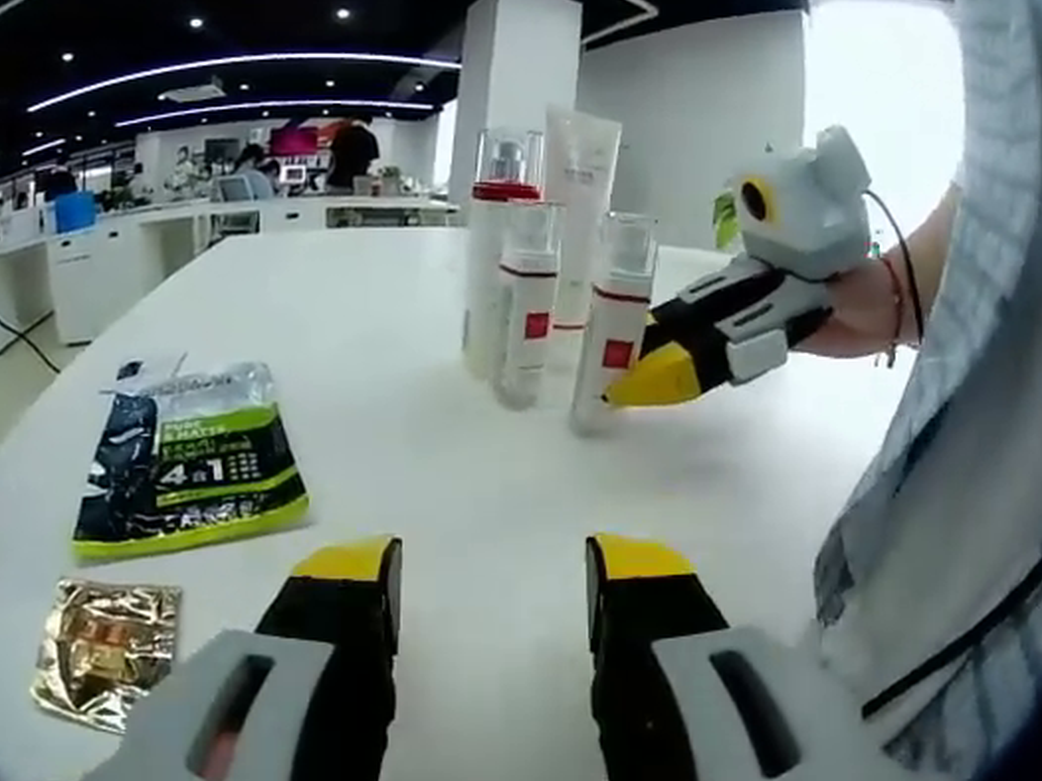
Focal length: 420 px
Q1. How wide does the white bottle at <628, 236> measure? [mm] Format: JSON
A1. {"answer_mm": 27}

